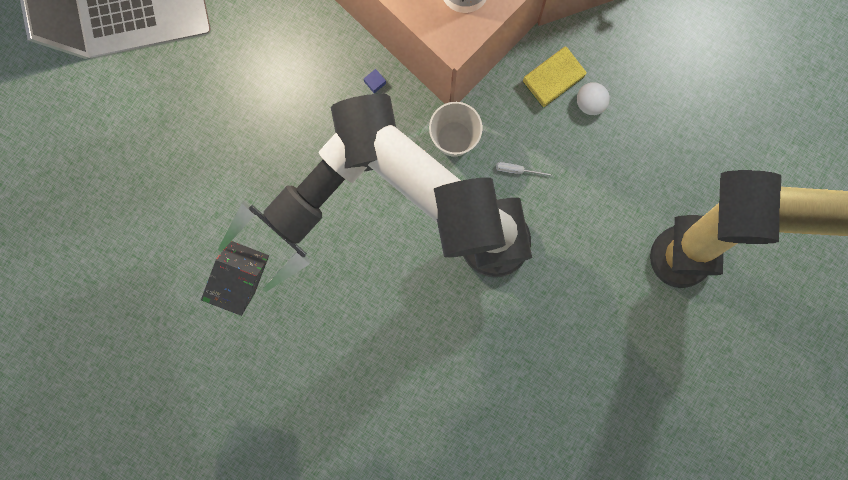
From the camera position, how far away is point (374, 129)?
2.494 metres

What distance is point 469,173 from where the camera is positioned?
2.899m

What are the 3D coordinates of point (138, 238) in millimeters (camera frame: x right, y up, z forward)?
(-494, 3, 2885)

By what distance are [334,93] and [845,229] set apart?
100.3cm

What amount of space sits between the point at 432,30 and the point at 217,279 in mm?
516

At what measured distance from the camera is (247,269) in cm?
249.7

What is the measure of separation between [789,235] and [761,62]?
308mm

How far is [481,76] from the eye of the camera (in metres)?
2.885

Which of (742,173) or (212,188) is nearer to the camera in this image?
(742,173)

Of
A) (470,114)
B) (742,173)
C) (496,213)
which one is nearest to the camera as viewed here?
(742,173)

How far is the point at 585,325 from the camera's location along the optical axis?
9.417ft

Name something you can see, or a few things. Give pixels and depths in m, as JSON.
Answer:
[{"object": "cup", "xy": [455, 128], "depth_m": 2.904}, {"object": "box", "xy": [235, 278], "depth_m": 2.485}]

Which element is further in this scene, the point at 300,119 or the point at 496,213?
the point at 300,119

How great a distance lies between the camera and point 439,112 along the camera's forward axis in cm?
281.8

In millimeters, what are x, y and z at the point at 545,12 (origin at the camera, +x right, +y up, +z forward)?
(206, 387, 2837)

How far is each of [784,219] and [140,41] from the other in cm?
123.5

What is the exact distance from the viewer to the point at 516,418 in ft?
9.358

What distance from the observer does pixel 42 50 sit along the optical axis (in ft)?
9.586
